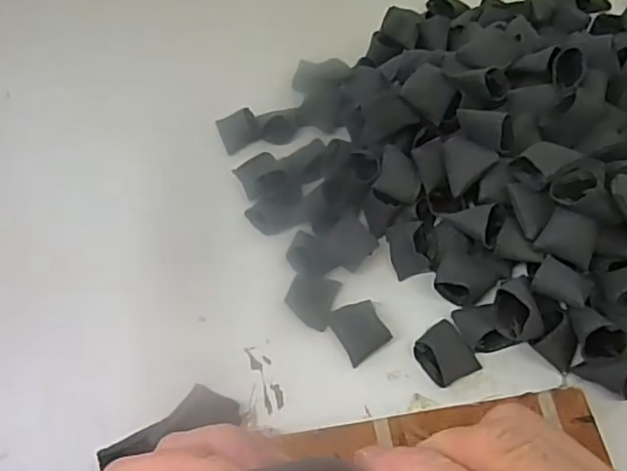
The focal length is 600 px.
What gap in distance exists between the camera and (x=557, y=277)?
0.394 meters

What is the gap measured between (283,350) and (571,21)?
1.373 ft

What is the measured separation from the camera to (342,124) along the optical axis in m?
0.536

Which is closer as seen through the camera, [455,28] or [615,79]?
[615,79]

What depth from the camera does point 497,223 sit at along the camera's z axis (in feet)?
1.443

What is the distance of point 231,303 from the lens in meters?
0.462

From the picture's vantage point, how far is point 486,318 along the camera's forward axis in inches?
16.77

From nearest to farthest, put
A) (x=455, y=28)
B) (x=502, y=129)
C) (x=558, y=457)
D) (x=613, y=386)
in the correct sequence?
(x=558, y=457), (x=613, y=386), (x=502, y=129), (x=455, y=28)

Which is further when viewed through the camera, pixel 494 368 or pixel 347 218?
pixel 347 218

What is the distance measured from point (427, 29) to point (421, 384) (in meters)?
0.318

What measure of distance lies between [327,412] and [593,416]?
17.2 cm

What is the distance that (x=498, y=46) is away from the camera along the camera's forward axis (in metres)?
0.494

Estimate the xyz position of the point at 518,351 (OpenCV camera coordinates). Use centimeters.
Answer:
(14.2, 8.0, 41.5)

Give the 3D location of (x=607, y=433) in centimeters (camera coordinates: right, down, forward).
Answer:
(18.6, 12.6, 38.1)

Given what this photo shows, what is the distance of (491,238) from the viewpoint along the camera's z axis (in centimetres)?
43.5

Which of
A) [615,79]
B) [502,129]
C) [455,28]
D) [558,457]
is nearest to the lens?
[558,457]

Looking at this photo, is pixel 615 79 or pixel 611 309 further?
pixel 615 79

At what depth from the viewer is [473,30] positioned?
0.536 metres

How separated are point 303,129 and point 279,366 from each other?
224 mm

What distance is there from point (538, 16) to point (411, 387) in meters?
0.388

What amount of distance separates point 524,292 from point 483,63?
0.200m

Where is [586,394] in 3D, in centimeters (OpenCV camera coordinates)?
(17.9, 10.4, 39.4)

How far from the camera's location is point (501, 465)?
14.2cm
